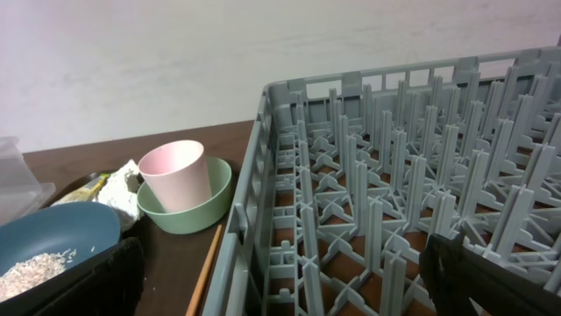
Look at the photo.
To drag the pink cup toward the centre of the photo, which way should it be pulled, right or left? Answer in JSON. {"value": "right"}
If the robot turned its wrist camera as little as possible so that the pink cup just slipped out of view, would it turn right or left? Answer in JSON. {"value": "right"}
